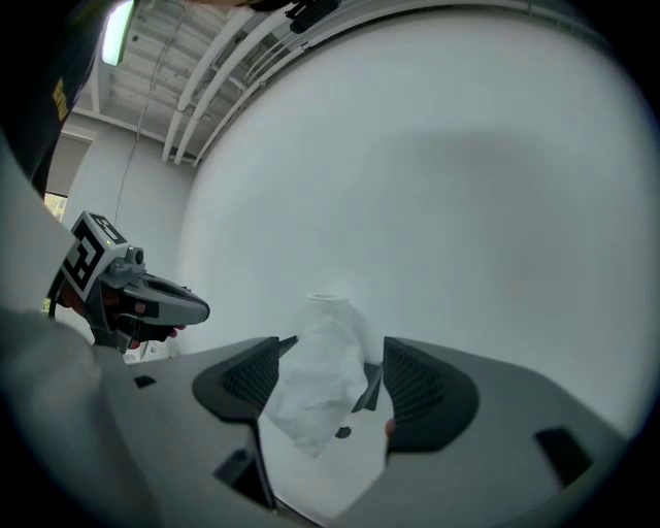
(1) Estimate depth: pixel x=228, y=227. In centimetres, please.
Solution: Its depth is about 51.6 centimetres.
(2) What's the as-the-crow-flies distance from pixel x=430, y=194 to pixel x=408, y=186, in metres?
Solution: Looks like 0.035 metres.
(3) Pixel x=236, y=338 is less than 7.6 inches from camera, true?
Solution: Nope
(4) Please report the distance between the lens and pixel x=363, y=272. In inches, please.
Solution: 9.0 inches or so.
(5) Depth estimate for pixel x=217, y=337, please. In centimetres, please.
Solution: Somewhere near 48.5 centimetres.
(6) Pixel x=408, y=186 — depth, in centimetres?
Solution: About 20.5 centimetres from the camera.
